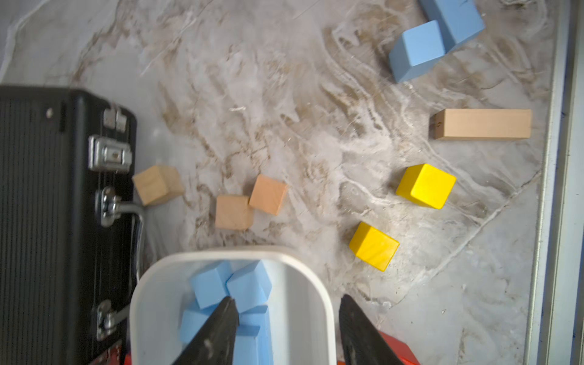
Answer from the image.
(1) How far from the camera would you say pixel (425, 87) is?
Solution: 206 mm
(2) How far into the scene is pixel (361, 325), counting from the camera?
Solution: 73 mm
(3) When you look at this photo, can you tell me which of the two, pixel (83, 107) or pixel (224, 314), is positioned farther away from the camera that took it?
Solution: Pixel (83, 107)
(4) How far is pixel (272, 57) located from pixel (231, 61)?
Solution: 46 mm
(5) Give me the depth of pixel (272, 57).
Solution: 218 mm
